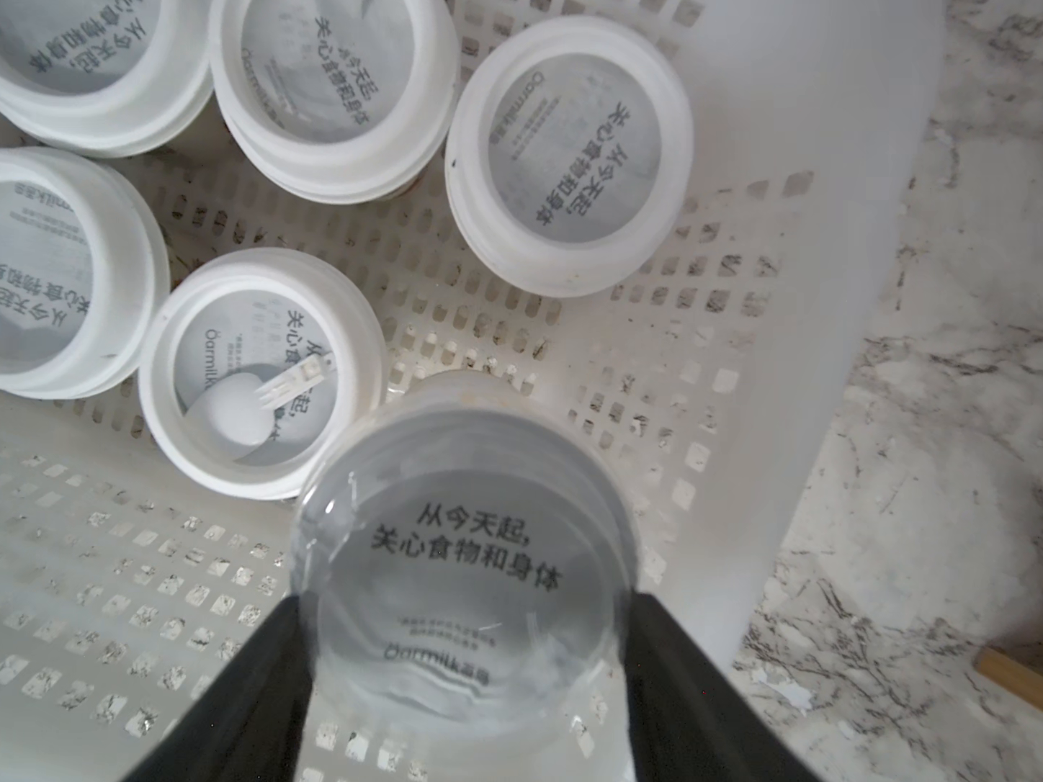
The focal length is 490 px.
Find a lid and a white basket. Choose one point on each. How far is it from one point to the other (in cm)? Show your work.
Lid: pixel (568, 144), depth ≈ 13.0 cm
White basket: pixel (50, 525), depth ≈ 18.6 cm
Offset across the image ≈ 21.8 cm
Depth offset = 18.6 - 13.0 = 5.6 cm
Straight-line distance = sqrt(offset across the image^2 + depth offset^2) = sqrt(21.8^2 + 5.6^2) = 22.5 cm
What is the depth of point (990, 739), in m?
0.229
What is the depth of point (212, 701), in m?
0.070
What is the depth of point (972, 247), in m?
0.216
